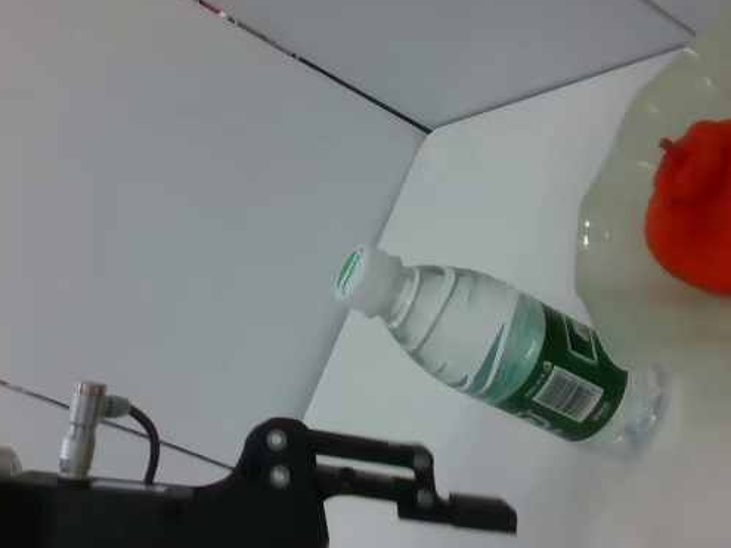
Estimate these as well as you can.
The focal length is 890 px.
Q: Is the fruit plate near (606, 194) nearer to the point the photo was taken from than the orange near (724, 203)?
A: nope
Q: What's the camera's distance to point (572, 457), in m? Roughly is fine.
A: approximately 0.51 m
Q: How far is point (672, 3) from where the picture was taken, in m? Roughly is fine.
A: approximately 0.56 m
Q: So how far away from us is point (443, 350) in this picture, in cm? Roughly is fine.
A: approximately 44 cm
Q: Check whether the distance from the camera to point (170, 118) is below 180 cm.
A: yep
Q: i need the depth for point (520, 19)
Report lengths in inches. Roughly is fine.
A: approximately 26 in
